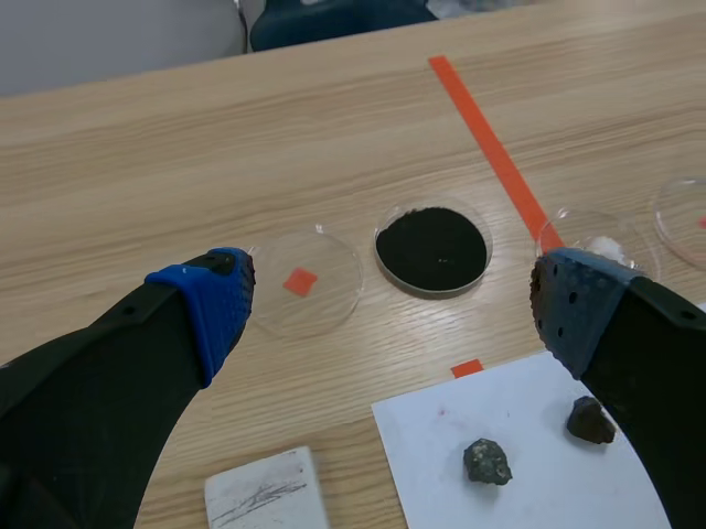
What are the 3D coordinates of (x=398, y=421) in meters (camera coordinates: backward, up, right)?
(-0.267, -0.092, 0.026)

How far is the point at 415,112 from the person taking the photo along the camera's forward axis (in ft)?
1.351

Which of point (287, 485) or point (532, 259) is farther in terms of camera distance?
point (532, 259)

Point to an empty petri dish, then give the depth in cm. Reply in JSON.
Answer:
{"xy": [300, 282], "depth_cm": 31.8}

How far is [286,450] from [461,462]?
0.104 metres

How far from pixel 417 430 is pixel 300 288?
0.126m

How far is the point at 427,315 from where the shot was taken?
0.304 metres

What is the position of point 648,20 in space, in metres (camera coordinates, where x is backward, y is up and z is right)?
(-0.484, 0.285, 0.328)

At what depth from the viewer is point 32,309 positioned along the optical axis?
0.309 meters

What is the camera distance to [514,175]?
0.370 m

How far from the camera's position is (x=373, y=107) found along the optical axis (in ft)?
1.366

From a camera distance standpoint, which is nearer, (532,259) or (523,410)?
(523,410)

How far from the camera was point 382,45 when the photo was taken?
18.43 inches

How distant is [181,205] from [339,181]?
0.132 meters

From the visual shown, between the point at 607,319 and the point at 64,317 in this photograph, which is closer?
the point at 607,319

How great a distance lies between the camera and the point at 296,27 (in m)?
1.030

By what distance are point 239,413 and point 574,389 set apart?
21.3 cm

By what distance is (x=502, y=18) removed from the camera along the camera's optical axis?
493mm
